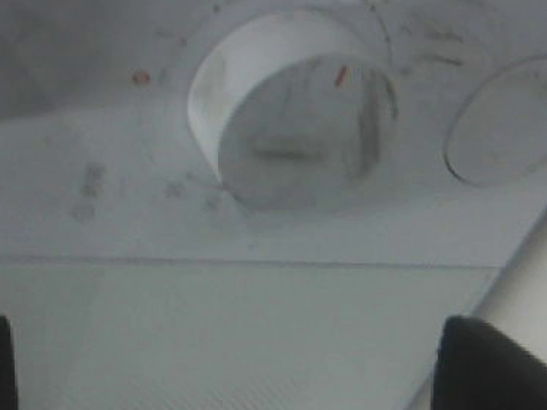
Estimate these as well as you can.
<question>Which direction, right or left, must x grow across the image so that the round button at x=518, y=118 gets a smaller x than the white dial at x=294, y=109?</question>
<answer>left</answer>
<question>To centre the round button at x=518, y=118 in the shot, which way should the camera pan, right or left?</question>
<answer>right</answer>
